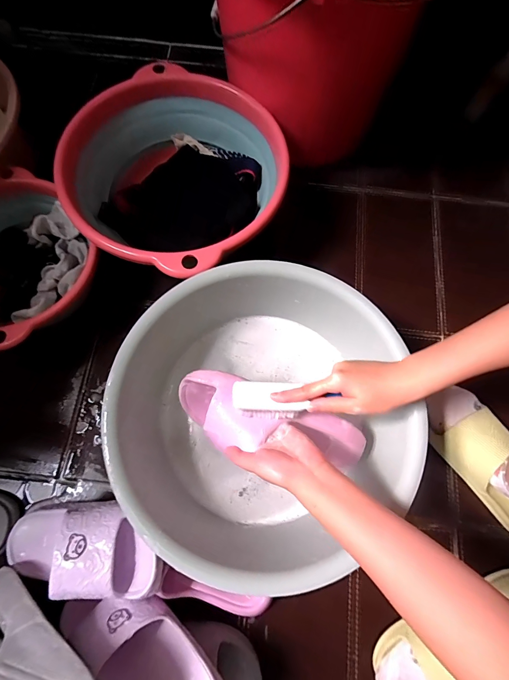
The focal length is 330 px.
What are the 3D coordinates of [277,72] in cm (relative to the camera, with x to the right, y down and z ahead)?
(3.6, -40.8, 49.9)

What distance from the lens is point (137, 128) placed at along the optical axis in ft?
1.975

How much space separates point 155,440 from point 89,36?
0.920 metres

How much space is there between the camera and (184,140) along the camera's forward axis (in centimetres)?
62.3

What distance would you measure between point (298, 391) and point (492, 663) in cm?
25.8

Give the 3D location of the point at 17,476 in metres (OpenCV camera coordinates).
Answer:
(-0.364, 0.210, 0.501)

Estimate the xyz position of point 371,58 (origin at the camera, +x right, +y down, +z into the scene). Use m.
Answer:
(0.169, -0.406, 0.471)

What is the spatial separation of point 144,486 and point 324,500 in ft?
0.867

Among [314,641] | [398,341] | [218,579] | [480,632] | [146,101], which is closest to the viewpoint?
[480,632]

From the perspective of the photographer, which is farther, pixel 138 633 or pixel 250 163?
pixel 250 163

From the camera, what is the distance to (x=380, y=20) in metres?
0.399

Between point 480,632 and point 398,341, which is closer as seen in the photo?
point 480,632

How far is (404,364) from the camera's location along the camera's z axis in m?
0.372

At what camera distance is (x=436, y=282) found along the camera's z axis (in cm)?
62.7

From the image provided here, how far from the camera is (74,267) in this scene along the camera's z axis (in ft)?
1.690

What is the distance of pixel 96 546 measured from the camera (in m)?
0.388

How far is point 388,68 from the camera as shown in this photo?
1.663 feet

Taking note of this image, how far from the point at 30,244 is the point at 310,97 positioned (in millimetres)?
549

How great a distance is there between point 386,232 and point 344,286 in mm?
292

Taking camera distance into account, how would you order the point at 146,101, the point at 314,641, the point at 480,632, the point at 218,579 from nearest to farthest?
the point at 480,632, the point at 218,579, the point at 314,641, the point at 146,101

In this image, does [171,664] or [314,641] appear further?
[314,641]

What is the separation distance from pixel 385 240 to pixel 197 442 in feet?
1.720

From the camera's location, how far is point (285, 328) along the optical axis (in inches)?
21.83
